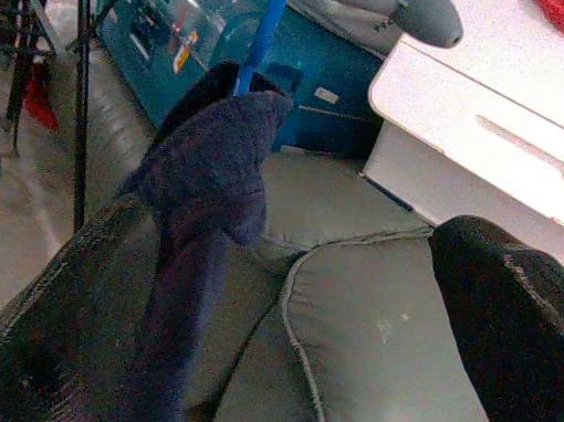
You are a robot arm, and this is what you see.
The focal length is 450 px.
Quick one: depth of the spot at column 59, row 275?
Approx. 6.6 centimetres
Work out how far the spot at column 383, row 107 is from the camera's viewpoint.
Approx. 57.3 centimetres
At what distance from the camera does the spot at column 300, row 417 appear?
Approx. 49.7 centimetres
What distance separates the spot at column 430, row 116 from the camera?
Approx. 55.5 centimetres
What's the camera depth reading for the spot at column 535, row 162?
Approx. 52.5 centimetres
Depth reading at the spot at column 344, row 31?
Approx. 68.4 centimetres
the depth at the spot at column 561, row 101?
Approx. 51.6 centimetres
